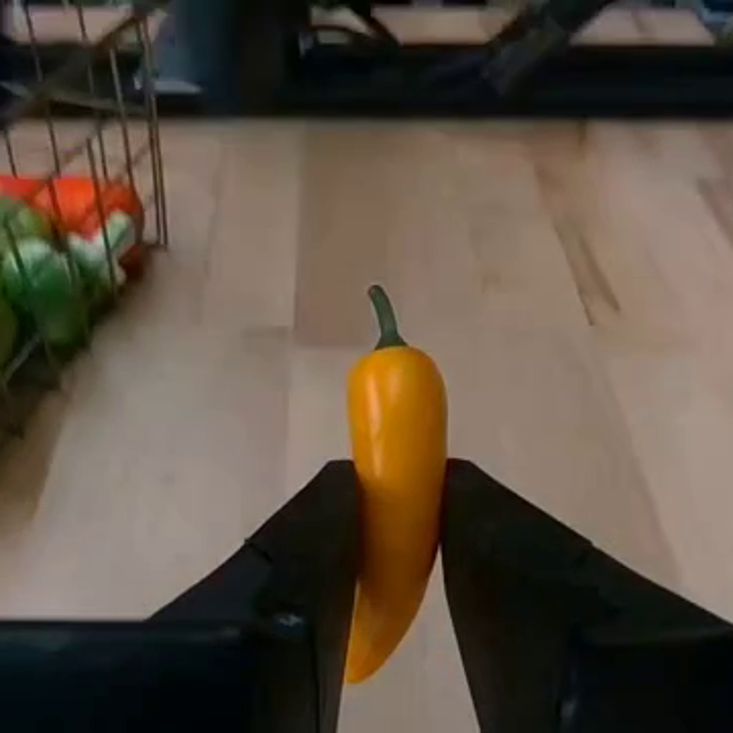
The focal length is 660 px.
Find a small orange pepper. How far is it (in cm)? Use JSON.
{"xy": [396, 438], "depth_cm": 9.8}
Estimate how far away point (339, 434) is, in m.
0.27
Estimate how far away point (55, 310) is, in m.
0.28
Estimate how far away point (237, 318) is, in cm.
31.1
